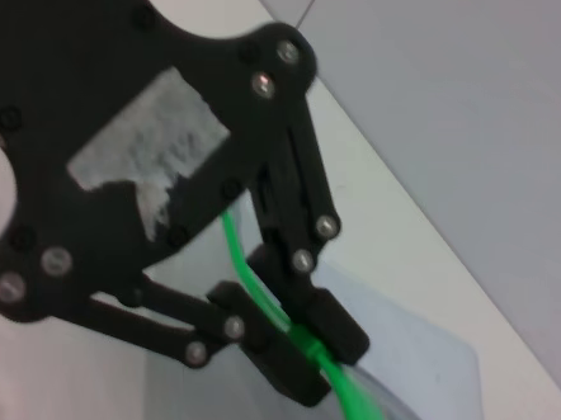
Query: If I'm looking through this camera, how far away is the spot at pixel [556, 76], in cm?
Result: Approx. 43.2 centimeters
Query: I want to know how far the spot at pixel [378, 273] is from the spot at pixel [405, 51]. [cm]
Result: Approx. 15.3 centimeters
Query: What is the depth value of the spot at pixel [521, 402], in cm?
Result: Approx. 46.1 centimeters
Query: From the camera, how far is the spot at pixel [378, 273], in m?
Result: Approx. 0.476 meters
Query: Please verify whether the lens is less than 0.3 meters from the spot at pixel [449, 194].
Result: Nope
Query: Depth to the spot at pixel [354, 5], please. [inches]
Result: Approx. 21.4 inches
